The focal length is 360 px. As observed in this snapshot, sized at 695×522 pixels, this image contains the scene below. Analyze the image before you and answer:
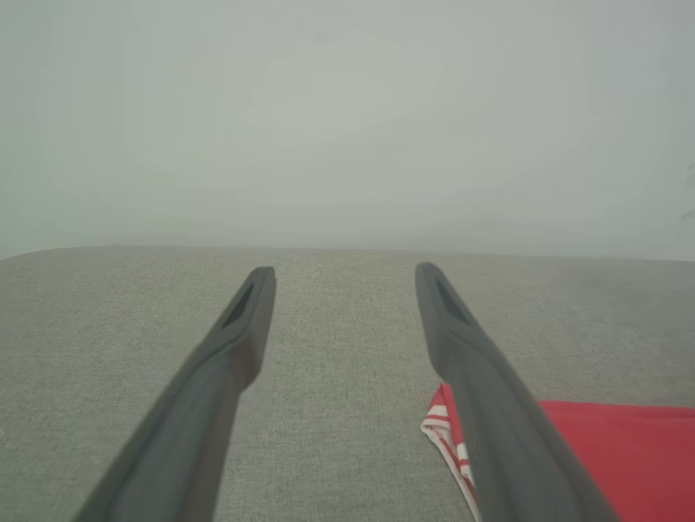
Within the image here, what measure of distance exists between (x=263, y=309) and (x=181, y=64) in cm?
54.5

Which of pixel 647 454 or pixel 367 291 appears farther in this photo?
pixel 367 291

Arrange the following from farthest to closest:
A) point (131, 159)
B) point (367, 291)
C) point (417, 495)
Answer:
point (131, 159)
point (367, 291)
point (417, 495)

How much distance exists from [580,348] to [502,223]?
381 millimetres

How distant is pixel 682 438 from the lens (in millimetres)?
234

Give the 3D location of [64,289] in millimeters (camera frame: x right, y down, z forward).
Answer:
(-286, 29, 364)

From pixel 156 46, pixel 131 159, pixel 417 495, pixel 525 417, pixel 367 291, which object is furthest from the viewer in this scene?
pixel 131 159

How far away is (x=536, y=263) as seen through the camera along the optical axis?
0.462 metres

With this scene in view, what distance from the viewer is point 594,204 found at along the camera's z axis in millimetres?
647

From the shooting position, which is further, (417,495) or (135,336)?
(135,336)

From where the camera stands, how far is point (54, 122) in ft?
1.743

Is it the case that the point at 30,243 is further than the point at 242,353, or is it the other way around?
the point at 30,243

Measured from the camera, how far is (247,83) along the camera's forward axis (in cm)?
51.4

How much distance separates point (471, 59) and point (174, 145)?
1.549ft

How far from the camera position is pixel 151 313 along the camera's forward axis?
1.092ft

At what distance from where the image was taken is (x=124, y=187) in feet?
1.930

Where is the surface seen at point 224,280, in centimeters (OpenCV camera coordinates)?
(-13.2, 2.1, 38.9)

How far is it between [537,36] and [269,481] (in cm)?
63.4

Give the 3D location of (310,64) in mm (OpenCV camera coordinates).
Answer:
(-54, -285, 505)

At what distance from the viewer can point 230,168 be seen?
22.80 inches

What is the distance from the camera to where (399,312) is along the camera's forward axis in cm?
34.8

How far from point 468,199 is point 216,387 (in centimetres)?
62.1

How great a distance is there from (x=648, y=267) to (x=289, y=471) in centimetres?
53.6
